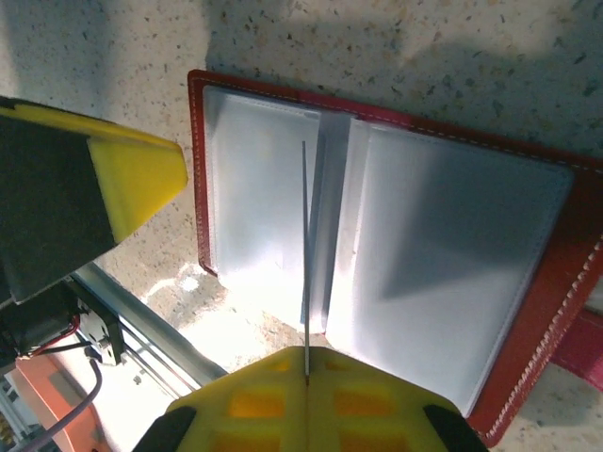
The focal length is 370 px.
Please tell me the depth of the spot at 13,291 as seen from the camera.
Approx. 11.4 centimeters.
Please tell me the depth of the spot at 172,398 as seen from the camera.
Approx. 33.8 centimeters.
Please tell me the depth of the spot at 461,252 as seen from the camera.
Approx. 10.9 centimeters.
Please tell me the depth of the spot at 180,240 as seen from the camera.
Approx. 22.4 centimeters.
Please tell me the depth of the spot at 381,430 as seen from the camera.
Approx. 5.7 centimeters.
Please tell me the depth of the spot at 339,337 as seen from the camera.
Approx. 15.5 centimeters.
